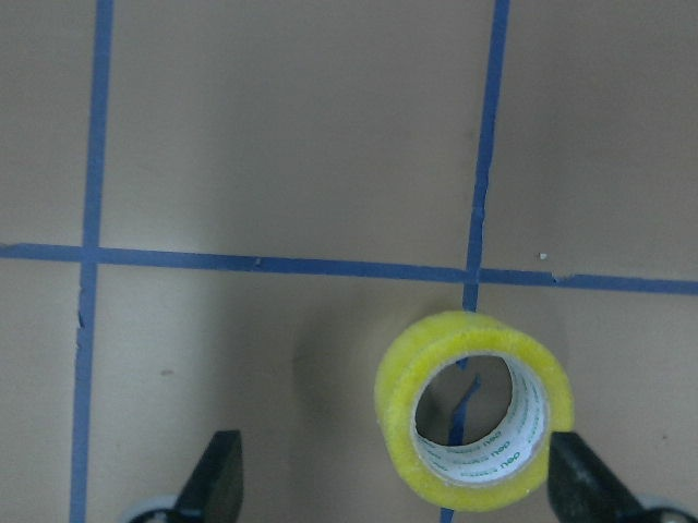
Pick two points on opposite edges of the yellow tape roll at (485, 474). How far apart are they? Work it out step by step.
Actual size ≈ 10.5 cm
Opposite edges: (423, 497), (511, 328)
Apparent size = sqrt((511 - 423)^2 + (497 - 328)^2) = 191 px
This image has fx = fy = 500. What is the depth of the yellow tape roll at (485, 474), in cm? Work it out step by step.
Depth = focal length * actual size / apparent size = 500 * 10.5 / 191 = 27.5 cm
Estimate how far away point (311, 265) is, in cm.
31.1
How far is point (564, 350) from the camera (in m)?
0.331
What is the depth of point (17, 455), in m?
0.305
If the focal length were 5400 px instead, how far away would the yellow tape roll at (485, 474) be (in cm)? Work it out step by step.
Depth = focal length * actual size / apparent size = 5400 * 10.5 / 191 = 296.9 cm
